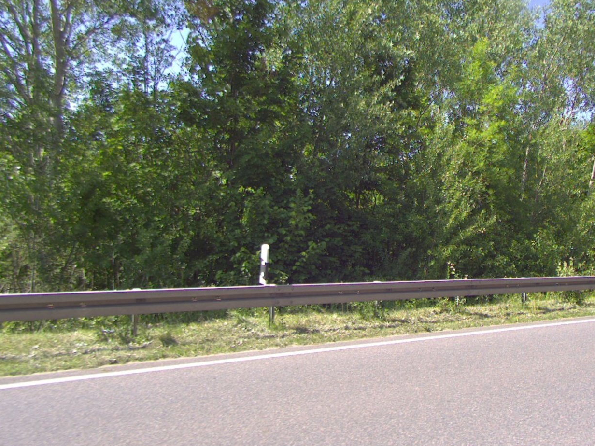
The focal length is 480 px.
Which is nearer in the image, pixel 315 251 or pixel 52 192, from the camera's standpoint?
pixel 52 192

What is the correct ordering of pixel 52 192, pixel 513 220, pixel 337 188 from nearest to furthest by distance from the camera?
1. pixel 52 192
2. pixel 337 188
3. pixel 513 220

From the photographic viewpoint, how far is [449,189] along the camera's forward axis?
1275 centimetres

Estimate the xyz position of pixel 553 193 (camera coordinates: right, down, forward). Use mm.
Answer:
(8598, -955, 15291)

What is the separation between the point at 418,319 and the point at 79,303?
521 cm

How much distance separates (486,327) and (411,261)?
4955 millimetres

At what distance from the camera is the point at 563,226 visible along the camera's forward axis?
52.0 feet

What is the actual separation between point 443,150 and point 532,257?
4.94m

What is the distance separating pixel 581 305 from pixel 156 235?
9216 mm

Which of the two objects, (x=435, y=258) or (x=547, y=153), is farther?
(x=547, y=153)

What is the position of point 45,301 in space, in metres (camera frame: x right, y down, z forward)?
(-2.92, 0.89, 5.81)

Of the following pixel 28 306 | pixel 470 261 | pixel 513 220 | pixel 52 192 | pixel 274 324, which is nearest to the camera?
pixel 28 306

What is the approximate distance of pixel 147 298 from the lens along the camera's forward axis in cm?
633

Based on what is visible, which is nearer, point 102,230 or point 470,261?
point 102,230

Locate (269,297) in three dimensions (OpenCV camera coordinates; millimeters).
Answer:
(-396, 1044, 6937)

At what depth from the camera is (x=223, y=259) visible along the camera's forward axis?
10656 millimetres

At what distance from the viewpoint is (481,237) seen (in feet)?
42.8

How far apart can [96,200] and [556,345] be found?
843 centimetres

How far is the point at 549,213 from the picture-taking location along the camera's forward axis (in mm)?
16052

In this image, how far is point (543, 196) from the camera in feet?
54.0

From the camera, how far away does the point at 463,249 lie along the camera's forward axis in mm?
12475

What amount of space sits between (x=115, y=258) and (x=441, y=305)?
6795 mm

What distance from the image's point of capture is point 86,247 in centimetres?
1043
